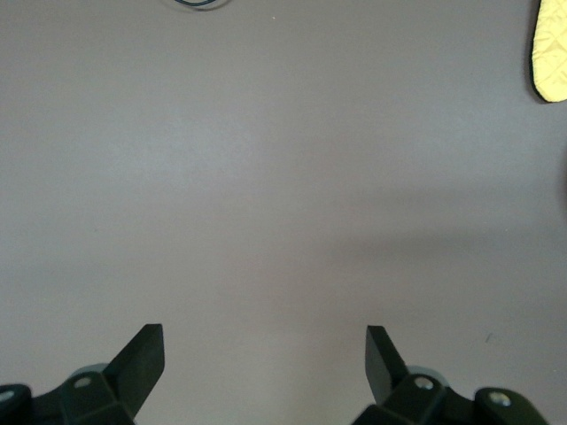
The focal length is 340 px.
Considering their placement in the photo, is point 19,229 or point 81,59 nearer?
point 81,59

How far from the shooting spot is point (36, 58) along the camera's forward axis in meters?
0.590

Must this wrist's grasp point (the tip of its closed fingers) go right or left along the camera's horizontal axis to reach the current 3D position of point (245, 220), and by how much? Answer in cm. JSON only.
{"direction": "left", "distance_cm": 6.2}

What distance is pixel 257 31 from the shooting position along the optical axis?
571 mm

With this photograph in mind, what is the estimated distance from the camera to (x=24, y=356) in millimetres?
668

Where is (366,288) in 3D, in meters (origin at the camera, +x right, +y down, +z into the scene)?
(0.145, 0.130, 0.622)

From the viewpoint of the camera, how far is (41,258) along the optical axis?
2.098 ft

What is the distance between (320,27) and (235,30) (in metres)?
0.142

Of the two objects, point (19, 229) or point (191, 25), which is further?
point (19, 229)

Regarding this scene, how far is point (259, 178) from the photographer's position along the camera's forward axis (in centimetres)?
60.2

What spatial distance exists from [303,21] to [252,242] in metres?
0.384

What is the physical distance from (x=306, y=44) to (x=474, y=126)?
31.5 cm

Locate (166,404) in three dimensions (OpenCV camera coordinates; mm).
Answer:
(-235, 370, 671)

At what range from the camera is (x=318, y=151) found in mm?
592

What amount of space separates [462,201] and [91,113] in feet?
2.187

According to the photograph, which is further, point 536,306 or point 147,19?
point 536,306

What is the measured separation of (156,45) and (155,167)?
0.678 feet

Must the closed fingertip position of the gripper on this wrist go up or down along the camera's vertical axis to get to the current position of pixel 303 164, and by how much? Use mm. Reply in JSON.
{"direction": "up", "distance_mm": 153}

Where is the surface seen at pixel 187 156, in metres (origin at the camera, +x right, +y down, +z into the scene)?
(-0.174, -0.106, 0.603)

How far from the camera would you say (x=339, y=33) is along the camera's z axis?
22.27 inches

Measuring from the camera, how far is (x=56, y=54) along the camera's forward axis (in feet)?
1.929

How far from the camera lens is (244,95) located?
1.919 feet

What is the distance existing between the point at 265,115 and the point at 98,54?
12.04 inches

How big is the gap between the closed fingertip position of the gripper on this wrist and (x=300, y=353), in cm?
52.0

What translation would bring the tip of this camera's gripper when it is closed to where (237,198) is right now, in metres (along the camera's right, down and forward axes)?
(-0.075, -0.093, 0.444)
